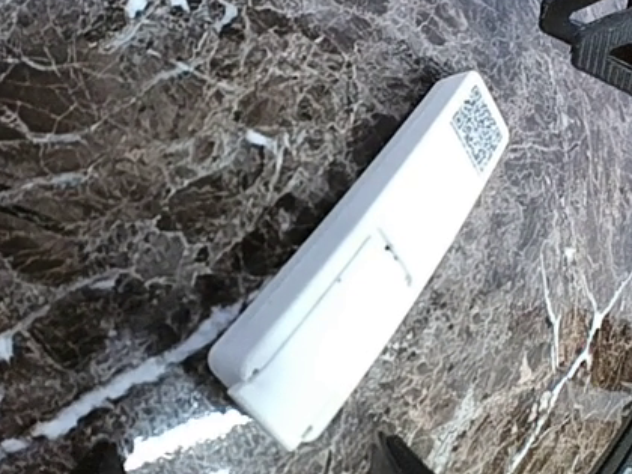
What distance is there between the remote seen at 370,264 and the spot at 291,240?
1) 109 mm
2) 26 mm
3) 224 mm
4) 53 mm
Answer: 2)
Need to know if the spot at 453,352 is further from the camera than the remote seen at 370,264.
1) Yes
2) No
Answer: 1)
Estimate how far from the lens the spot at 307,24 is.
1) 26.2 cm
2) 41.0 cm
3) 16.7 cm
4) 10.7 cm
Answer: 3)
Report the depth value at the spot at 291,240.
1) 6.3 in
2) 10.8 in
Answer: 1)
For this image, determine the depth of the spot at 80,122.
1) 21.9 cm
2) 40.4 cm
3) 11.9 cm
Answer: 3)
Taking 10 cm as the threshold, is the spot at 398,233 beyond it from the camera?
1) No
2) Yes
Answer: 2)
